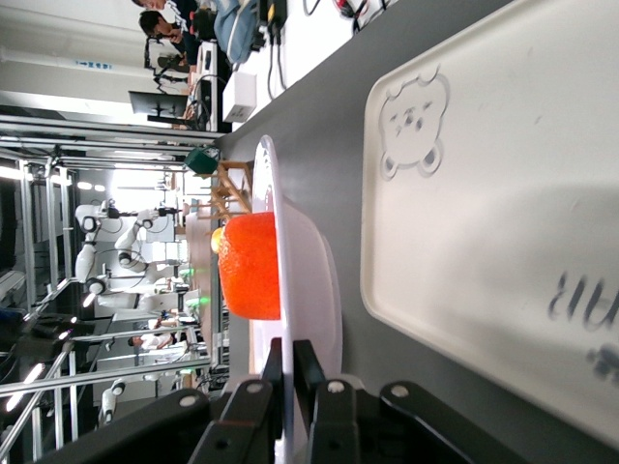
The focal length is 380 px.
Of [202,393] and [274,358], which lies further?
[274,358]

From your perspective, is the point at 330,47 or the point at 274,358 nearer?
the point at 274,358

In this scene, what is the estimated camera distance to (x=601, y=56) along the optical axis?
20.7 centimetres

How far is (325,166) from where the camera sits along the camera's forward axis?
0.568 meters

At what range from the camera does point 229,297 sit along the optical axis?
20.2 cm

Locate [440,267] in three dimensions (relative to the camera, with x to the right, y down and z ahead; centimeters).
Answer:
(11.2, 3.0, 32.8)

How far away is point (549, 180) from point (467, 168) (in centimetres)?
7.1

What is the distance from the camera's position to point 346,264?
504 mm

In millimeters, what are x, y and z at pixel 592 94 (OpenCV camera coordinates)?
(159, -79, 211)

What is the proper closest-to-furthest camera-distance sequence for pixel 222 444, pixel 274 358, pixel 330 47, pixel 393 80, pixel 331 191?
pixel 222 444, pixel 274 358, pixel 393 80, pixel 331 191, pixel 330 47

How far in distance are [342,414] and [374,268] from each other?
0.339 m

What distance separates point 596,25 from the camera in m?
0.209

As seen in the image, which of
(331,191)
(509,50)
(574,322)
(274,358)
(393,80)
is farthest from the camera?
(331,191)

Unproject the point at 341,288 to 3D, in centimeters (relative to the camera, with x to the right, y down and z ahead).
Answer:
(4.1, 7.6, 51.8)

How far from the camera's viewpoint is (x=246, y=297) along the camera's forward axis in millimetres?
195

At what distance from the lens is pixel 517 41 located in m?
0.254

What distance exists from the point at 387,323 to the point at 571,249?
0.692 feet

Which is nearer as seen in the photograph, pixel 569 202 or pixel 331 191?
pixel 569 202

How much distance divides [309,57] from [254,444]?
2.291 feet

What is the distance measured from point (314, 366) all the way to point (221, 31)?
120.7 centimetres

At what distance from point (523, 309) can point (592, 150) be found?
0.109 metres

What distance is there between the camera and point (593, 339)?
0.213 metres

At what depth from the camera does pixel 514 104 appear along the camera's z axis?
0.846 ft
